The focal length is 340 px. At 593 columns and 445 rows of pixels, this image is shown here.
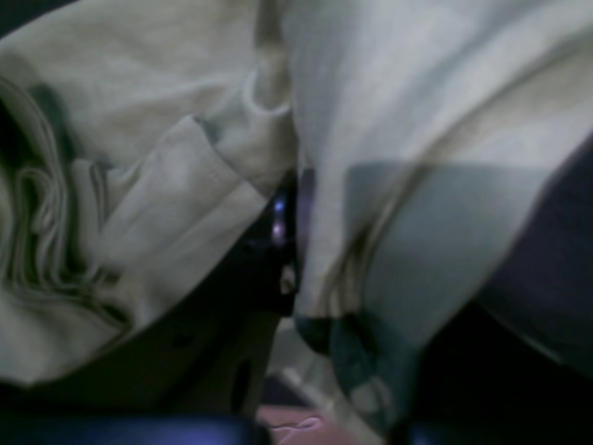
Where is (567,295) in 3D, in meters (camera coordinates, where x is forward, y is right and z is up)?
(0.136, 0.118, -0.032)

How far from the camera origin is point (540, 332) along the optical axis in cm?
14.4

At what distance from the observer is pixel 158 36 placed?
0.146 m

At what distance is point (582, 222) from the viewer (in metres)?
0.127

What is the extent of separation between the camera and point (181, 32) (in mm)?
143

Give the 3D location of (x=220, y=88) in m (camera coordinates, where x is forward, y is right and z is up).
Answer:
(0.145, -0.031, 0.056)

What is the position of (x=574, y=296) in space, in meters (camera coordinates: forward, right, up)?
(0.136, 0.121, -0.032)

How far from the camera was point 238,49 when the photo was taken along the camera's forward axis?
0.460ft

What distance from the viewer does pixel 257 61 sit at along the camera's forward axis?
13.8cm

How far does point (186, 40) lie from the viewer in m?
0.144

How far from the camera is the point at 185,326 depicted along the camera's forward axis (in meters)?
0.061

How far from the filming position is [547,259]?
135 millimetres
